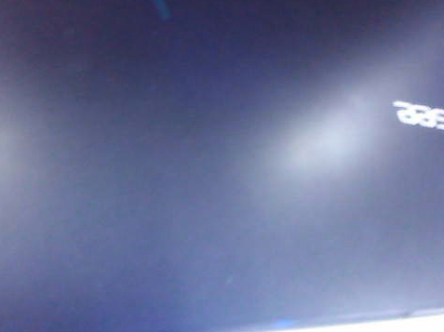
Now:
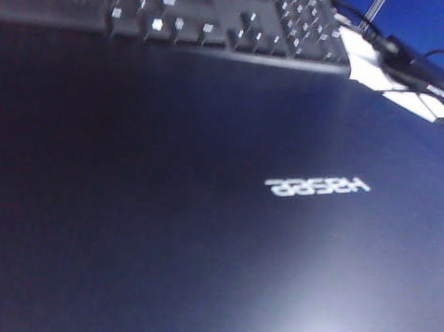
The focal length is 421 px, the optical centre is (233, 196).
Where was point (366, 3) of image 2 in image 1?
out of view
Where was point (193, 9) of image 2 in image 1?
out of view
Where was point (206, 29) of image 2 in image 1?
out of view
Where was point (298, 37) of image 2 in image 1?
out of view
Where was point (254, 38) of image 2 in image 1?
out of view
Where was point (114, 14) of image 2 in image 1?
out of view
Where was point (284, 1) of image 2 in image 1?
out of view
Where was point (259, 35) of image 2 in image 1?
out of view
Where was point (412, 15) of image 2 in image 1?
out of view
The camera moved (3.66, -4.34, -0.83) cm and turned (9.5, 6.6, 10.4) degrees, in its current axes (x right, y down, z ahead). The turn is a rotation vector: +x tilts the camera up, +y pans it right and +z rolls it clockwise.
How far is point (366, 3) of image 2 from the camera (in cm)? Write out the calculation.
Match in image 1: out of view, so can't triangulate
Depth ~ 73.4 cm
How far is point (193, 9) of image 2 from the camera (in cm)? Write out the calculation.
Match in image 1: out of view, so can't triangulate
Depth ~ 32.1 cm
